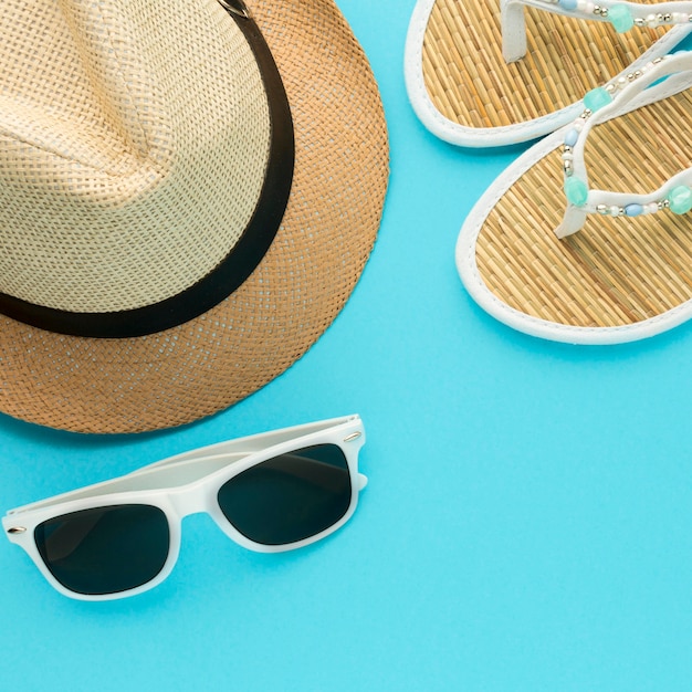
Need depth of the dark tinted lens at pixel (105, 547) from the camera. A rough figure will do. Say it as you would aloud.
forty-nine centimetres

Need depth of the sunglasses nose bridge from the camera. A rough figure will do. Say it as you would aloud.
forty-eight centimetres

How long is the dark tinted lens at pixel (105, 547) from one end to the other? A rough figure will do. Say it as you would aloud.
five centimetres

